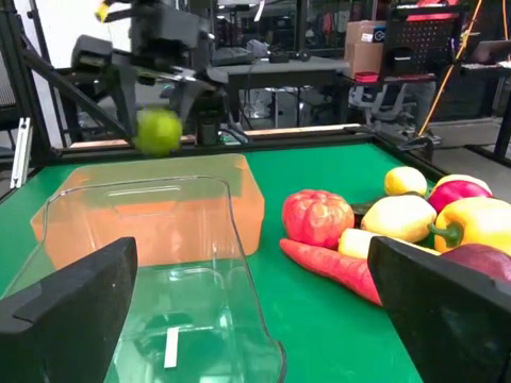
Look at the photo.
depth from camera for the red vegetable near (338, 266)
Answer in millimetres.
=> Estimated at 338 millimetres.
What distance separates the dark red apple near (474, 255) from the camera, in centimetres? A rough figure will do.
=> Around 29 centimetres.
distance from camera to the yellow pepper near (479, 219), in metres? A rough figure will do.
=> It's roughly 0.33 metres from the lens.
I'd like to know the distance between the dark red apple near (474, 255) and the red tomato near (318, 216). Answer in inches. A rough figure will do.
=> Roughly 6 inches in a straight line.
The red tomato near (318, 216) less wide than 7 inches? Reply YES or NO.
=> YES
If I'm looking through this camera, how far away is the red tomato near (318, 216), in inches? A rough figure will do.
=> Estimated at 15 inches.
